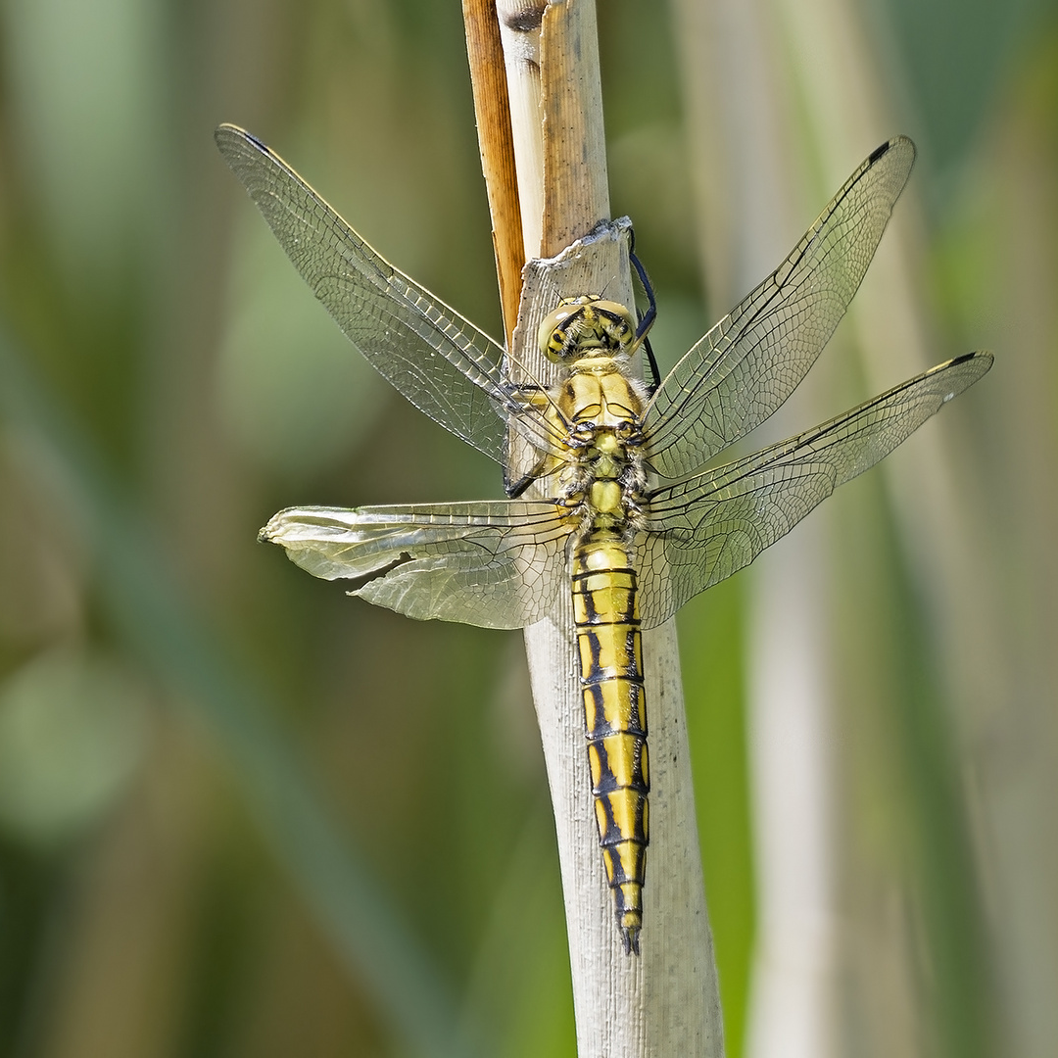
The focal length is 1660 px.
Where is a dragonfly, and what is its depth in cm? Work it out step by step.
Location: (598, 454)
Edge pixels: (263, 529), (984, 372)
Size in the image = sqrt((984 - 263)**2 + (529 - 372)**2) = 738 px
Actual size ~ 5.3 cm
Depth = focal length * actual size / size in the image = 1660 * 5.3 / 738 = 11.9 cm
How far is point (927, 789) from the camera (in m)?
0.141
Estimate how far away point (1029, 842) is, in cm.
14.6
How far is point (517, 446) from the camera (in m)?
0.119
